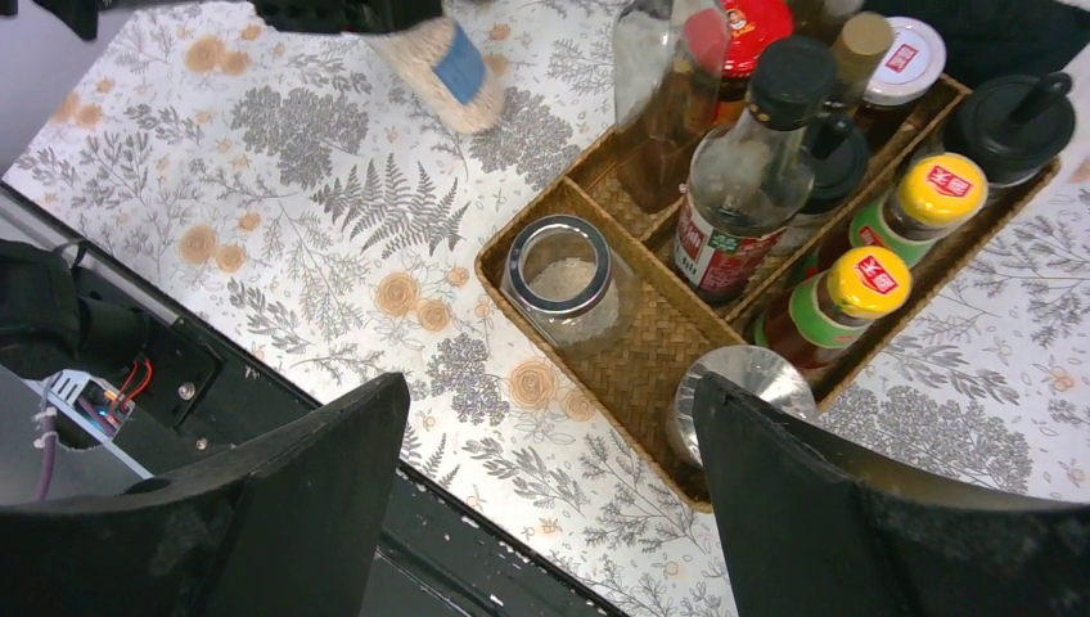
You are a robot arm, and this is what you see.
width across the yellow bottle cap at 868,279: 0.035 m
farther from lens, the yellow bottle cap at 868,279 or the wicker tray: the wicker tray
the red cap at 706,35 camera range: 0.292 m
